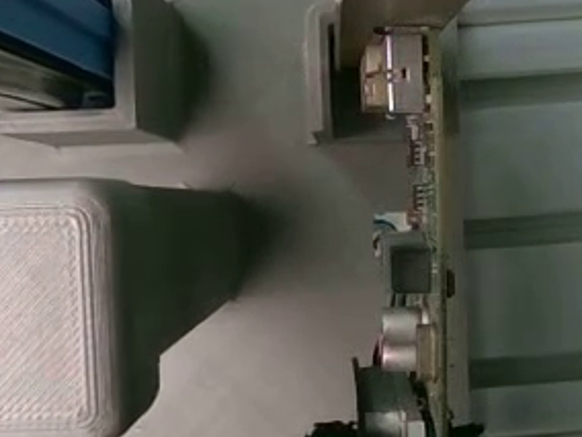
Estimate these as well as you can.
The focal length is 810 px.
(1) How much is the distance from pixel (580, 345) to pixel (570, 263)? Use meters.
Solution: Around 0.024 metres
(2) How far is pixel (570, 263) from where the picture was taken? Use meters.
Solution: Around 0.223 metres
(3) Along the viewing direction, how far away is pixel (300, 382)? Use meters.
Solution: Around 0.228 metres
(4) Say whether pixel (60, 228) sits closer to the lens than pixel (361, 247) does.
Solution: Yes
